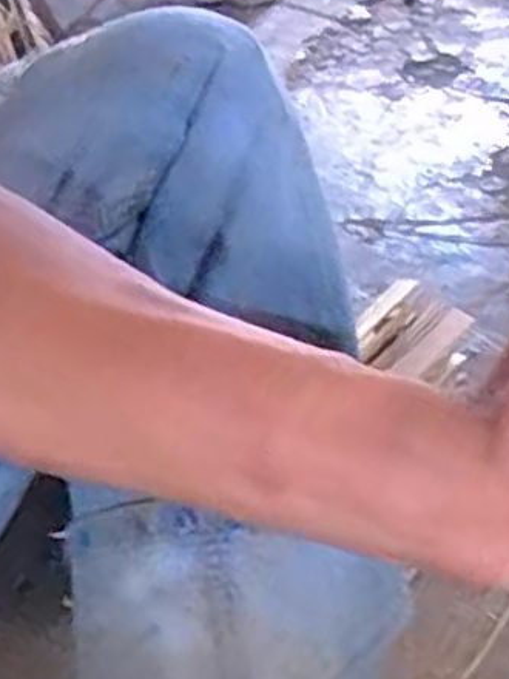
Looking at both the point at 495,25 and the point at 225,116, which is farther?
the point at 495,25

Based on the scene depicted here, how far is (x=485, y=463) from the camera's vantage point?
259 mm

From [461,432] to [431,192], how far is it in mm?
753

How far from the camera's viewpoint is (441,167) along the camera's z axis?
104.1 cm

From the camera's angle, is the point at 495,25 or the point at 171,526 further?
the point at 495,25

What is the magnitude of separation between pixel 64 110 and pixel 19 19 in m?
1.001

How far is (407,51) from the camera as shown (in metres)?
1.301

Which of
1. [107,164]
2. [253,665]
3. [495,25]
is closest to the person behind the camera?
[253,665]

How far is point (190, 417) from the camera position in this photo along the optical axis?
28.8 cm

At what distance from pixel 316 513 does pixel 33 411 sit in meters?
0.092

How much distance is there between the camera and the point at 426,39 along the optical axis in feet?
4.374

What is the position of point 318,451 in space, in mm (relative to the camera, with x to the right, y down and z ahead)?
(19, 31, 278)

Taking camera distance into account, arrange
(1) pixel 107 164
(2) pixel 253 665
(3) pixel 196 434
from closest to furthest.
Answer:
(3) pixel 196 434 < (2) pixel 253 665 < (1) pixel 107 164

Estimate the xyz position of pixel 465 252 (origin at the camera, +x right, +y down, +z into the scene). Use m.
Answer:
(0.201, -0.084, 0.888)

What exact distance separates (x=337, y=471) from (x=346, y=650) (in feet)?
0.488

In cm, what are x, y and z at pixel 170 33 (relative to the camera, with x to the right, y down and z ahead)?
(-3.9, -14.4, 43.3)

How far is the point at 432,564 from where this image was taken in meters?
0.277

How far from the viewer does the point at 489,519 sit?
0.258 meters

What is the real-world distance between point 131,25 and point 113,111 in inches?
2.01

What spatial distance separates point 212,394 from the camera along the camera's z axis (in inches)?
11.24

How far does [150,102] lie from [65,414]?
178 millimetres

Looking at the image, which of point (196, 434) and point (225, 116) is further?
point (225, 116)

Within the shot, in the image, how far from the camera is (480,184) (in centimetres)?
99.1
